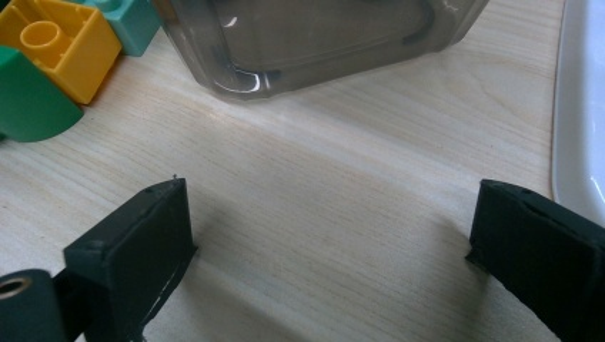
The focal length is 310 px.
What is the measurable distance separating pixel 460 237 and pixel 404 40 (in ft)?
0.266

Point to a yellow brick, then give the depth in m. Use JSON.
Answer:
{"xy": [57, 43], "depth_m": 0.109}

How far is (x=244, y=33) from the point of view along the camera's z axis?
0.099 meters

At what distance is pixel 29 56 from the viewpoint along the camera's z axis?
10.9 cm

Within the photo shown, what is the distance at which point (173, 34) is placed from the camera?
0.098 metres

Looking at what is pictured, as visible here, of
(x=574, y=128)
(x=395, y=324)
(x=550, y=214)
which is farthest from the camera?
(x=574, y=128)

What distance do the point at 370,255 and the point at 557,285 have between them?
46mm

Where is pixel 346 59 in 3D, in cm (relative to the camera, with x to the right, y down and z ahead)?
(1.8, -4.5, 12.5)

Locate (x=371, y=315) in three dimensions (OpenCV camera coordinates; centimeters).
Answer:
(2.0, 4.1, 8.8)

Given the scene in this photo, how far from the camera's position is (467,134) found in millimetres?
117

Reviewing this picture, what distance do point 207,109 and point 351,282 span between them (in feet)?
0.275

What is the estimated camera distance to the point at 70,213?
103 millimetres

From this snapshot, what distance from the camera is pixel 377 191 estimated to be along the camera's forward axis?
0.348 ft

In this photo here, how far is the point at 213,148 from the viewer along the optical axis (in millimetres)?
114

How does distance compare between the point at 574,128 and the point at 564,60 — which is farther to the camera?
the point at 564,60

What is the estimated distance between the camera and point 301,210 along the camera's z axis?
4.06 inches

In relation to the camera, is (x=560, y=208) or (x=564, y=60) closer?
(x=560, y=208)
